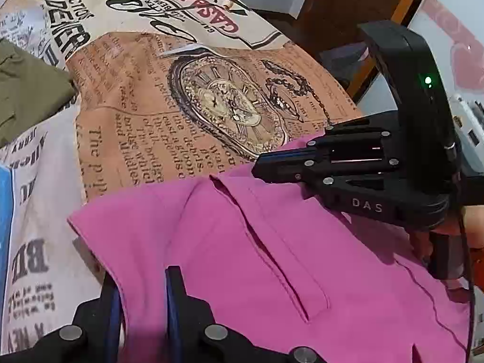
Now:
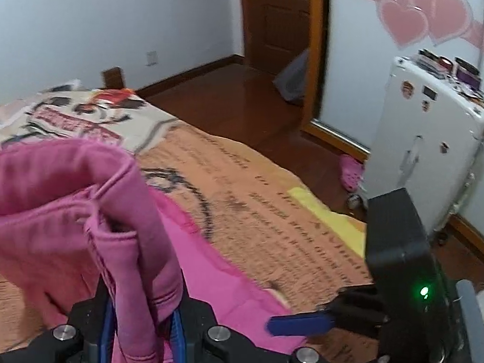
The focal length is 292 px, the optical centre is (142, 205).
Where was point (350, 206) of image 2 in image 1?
hidden
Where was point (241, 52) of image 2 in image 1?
[296, 14]
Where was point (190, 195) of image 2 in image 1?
[318, 108]
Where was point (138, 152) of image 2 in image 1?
[257, 47]
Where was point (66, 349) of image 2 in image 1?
on the gripper
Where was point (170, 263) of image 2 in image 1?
moved
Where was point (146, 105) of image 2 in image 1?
[255, 12]
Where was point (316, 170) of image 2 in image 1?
hidden
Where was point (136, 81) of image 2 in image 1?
out of view
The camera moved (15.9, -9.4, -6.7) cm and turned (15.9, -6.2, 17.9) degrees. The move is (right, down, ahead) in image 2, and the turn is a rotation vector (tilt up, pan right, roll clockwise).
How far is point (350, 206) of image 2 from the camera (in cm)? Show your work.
Same point in image 1: hidden, so can't triangulate
Estimated depth ≈ 94.7 cm
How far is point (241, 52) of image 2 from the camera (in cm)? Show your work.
Same point in image 1: (296, 14)
Lens distortion: too large to triangulate
Estimated depth ≈ 208.7 cm
